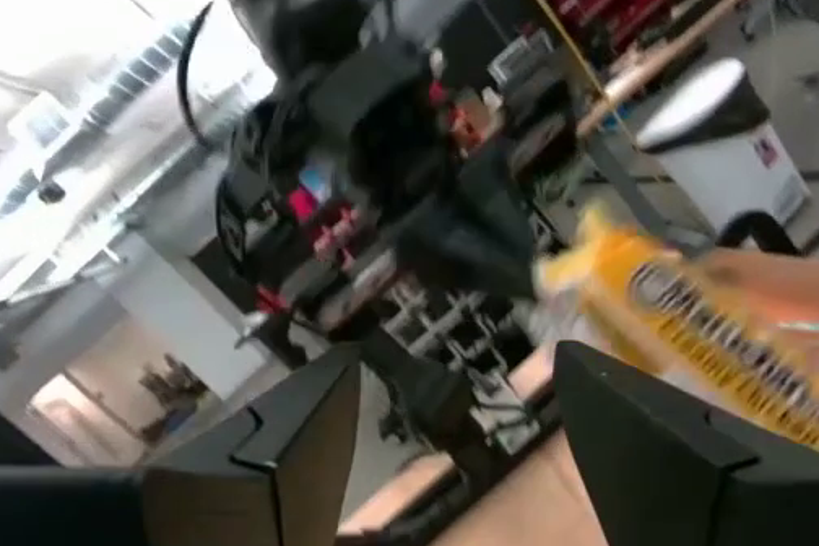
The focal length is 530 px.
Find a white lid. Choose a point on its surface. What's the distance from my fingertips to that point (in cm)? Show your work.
Where the fingertips would meet: pixel (456, 361), depth ~ 10.9 cm
White lid: pixel (693, 103), depth ~ 194.6 cm
Forward = object depth - fingertip depth = 194.6 - 10.9 = 183.7 cm
Right of the fingertips ~ 106.5 cm
Down from the fingertips ~ -65.1 cm
Straight-line distance = sqrt(forward**2 + right**2 + down**2) = sqrt(183.7**2 + 106.5**2 + (-65.1)**2) = 222.1 cm
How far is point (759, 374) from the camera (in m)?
0.17
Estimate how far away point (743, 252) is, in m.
0.54
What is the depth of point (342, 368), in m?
0.09
